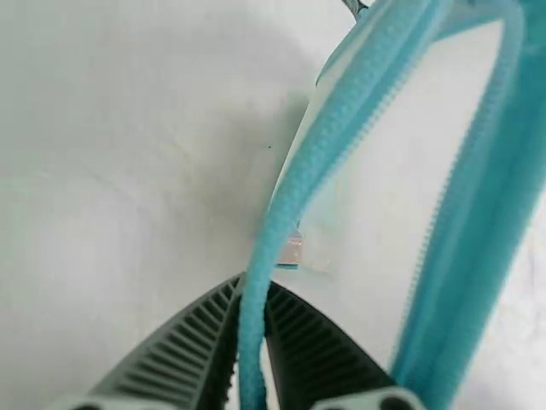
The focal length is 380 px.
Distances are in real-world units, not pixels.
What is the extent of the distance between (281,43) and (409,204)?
0.468ft

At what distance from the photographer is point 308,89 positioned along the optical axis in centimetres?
26.7

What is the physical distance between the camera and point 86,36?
27.1 centimetres

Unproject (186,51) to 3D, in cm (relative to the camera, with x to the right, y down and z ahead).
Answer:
(-6.0, -10.8, 26.9)

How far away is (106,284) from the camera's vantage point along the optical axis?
28.5cm

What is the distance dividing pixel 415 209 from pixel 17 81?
0.30m

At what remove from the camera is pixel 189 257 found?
0.921ft

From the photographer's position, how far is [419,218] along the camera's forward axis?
10.66 inches

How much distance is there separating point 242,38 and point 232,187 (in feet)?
0.34

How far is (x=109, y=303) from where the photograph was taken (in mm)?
286

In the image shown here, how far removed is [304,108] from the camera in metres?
0.27

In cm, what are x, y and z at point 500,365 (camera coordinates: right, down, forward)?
(16.5, 11.4, 27.8)

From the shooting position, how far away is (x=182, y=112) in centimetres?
27.3

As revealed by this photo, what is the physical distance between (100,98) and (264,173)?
0.419 ft

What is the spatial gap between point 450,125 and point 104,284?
0.27 metres

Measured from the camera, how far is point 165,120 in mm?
274

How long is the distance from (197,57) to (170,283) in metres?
0.16

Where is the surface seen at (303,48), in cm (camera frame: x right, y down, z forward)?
(2.1, -10.9, 26.5)
